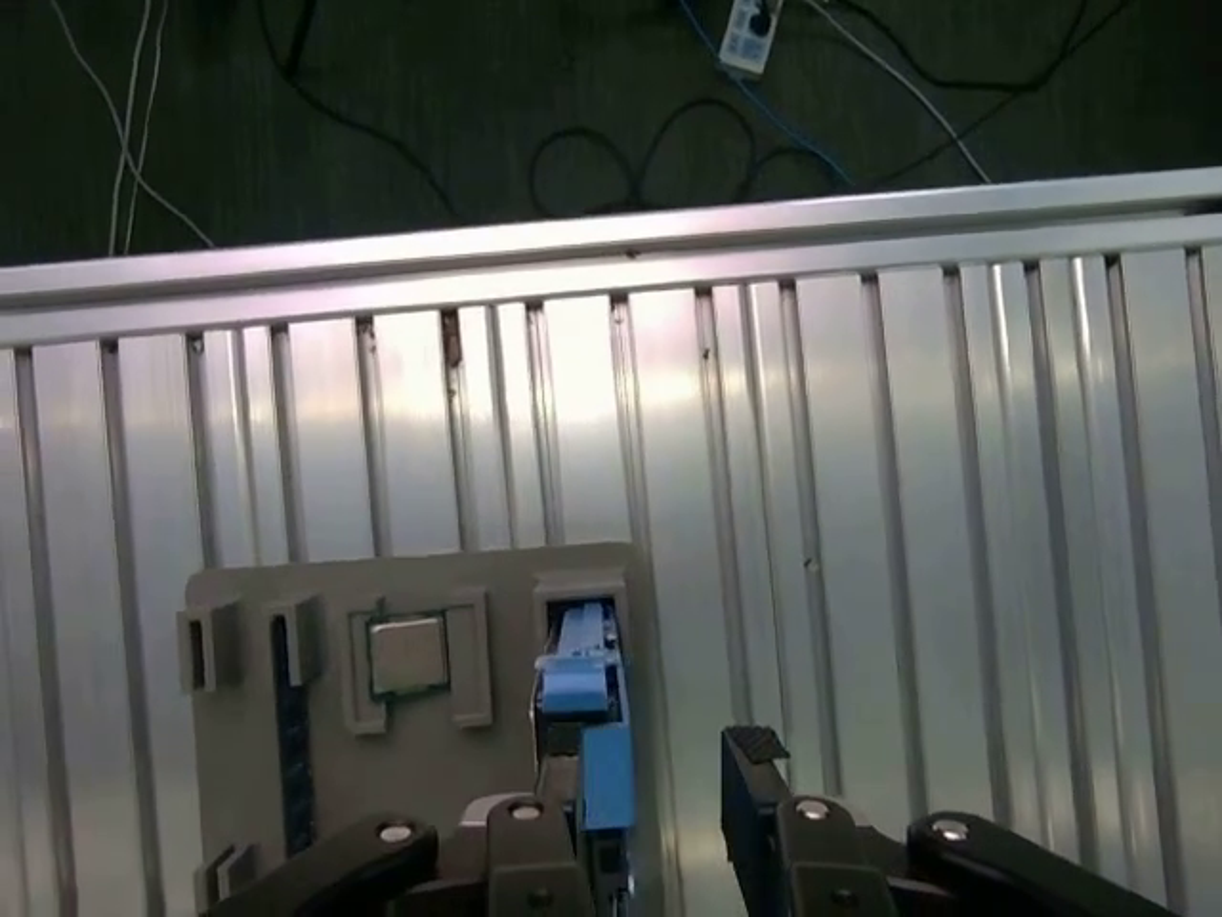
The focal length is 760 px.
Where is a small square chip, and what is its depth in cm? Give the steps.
Pixel: (409, 660)
Edge pixels: (371, 658), (445, 652)
Span in pixels = sqrt((445 - 371)^2 + (658 - 652)^2) = 74 px
Real span ≈ 3.2 cm
Distance from the camera = focal length * real span / span in pixels = 760 * 3.2 / 74 = 32.9 cm
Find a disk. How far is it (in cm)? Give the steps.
Pixel: (606, 765)
Edge pixels: (604, 725), (609, 830)
Span in pixels = sqrt((609 - 604)^2 + (830 - 725)^2) = 105 px
Real span ≈ 2.7 cm
Distance from the camera = focal length * real span / span in pixels = 760 * 2.7 / 105 = 19.5 cm
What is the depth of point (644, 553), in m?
0.355
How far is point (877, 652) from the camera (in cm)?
35.4
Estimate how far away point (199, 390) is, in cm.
35.7
